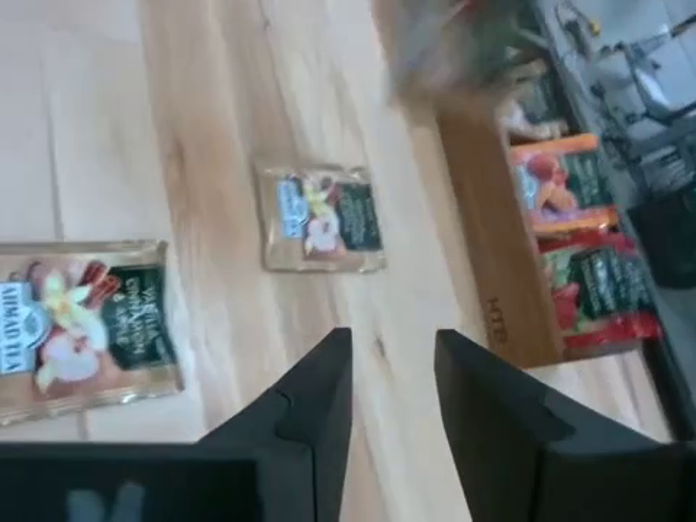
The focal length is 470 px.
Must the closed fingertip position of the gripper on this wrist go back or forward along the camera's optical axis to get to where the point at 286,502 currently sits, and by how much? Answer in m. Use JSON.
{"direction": "back", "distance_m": 0.065}

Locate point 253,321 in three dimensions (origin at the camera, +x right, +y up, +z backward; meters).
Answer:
(-0.045, -0.029, -0.224)

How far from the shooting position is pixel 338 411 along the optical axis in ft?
0.245

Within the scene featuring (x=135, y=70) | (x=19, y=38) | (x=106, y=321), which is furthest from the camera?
(x=135, y=70)

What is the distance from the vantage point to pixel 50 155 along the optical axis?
0.196 metres

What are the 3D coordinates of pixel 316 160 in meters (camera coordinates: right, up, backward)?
(-0.018, 0.060, -0.280)

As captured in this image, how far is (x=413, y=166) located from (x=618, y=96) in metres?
3.393

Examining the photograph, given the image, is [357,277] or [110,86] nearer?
[110,86]

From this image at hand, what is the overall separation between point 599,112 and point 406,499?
3147 mm

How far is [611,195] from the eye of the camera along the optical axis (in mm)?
321

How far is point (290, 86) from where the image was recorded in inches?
11.29

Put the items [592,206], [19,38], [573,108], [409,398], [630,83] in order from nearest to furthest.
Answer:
[19,38] < [409,398] < [592,206] < [573,108] < [630,83]

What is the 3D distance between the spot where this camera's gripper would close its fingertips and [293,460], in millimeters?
64

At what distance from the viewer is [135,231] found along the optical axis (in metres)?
0.206

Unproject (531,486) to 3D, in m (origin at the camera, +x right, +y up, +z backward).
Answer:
(0.024, -0.030, -0.061)

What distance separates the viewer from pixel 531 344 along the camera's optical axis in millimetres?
292

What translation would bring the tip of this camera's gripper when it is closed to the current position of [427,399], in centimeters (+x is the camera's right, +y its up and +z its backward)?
(3.5, -6.0, -16.1)

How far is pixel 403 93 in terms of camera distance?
35.0 cm

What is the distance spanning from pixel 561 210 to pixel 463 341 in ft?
0.840

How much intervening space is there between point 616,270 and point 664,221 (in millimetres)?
2638

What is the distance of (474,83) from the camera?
0.335m

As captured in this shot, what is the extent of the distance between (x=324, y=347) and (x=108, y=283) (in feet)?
0.430

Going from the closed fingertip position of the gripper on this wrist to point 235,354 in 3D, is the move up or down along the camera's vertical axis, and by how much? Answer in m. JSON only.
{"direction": "down", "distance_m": 0.023}

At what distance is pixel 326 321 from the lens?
24.8cm

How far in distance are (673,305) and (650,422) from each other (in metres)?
2.613

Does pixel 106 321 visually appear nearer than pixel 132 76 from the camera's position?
Yes

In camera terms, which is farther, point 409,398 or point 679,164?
point 679,164
